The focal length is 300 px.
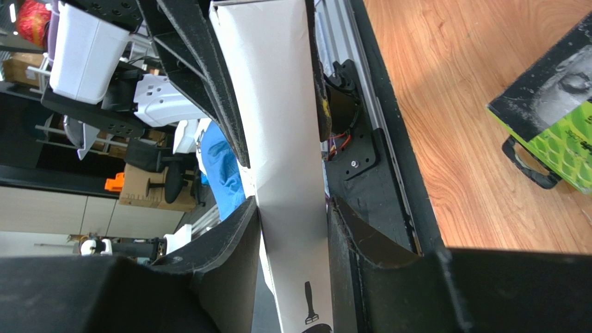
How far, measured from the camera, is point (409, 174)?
0.38 m

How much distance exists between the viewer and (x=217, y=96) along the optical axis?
11.8cm

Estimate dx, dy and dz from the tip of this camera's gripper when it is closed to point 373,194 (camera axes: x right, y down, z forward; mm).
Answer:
(111, 23, 258)

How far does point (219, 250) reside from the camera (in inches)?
3.15

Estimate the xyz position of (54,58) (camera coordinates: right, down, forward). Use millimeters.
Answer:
(-255, -114, 317)

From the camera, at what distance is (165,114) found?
0.42 m

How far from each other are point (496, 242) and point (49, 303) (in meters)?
0.33

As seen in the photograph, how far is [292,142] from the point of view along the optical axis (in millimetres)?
120

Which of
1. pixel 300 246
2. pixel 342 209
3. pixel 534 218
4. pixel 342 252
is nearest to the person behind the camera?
pixel 342 252

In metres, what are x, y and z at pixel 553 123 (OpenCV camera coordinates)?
(0.190, -0.030, 0.215)

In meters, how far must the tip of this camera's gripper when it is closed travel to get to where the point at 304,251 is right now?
0.03

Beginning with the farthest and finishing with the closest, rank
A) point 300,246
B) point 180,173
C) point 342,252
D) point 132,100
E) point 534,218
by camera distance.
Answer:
point 180,173, point 132,100, point 534,218, point 300,246, point 342,252

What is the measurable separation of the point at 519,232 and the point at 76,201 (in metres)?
4.28

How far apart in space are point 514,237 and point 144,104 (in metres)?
0.45

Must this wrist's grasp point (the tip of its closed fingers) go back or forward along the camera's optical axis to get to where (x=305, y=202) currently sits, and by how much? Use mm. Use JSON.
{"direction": "back", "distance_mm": 21}

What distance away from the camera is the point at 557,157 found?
20.8 cm

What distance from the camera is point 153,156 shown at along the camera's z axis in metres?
3.46

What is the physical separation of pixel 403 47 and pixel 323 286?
1.240 ft

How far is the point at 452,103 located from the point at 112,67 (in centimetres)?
37.8

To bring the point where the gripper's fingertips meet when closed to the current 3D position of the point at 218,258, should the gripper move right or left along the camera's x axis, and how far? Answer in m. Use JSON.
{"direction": "left", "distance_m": 0.017}

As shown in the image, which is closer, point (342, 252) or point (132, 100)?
point (342, 252)

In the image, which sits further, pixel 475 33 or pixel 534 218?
pixel 475 33

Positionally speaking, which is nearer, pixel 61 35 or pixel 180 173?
pixel 61 35

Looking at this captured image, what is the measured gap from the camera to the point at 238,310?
92 mm

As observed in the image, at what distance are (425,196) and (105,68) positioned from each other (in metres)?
0.39

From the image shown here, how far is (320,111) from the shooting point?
0.441 feet

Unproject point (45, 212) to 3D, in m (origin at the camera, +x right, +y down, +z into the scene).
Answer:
(-2.869, 0.552, 3.425)
